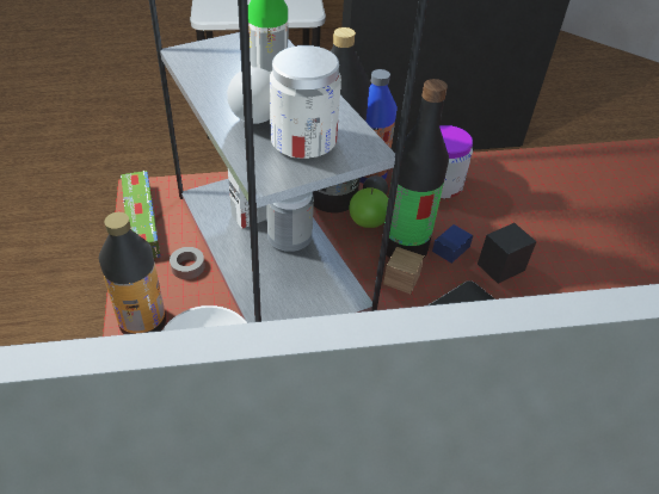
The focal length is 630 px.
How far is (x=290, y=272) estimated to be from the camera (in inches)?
38.51

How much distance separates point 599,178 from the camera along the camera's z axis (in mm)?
1198

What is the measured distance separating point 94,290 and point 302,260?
1020 mm

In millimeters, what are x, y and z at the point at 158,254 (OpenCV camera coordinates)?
(-275, 13, 999)

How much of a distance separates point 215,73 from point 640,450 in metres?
0.672

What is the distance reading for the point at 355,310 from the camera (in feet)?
3.060

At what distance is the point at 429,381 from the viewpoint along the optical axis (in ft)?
1.072

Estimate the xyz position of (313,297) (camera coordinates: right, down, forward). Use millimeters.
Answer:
(-24, 76, 946)

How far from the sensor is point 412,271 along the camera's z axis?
952mm

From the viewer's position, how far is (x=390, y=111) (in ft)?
3.477

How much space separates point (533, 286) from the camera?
100.3 centimetres

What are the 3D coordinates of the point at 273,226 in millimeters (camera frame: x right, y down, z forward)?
(-86, -32, 974)

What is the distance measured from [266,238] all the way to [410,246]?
229 millimetres

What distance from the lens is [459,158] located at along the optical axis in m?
1.076

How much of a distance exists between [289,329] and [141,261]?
21.52 inches

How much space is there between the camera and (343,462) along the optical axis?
14.89 inches
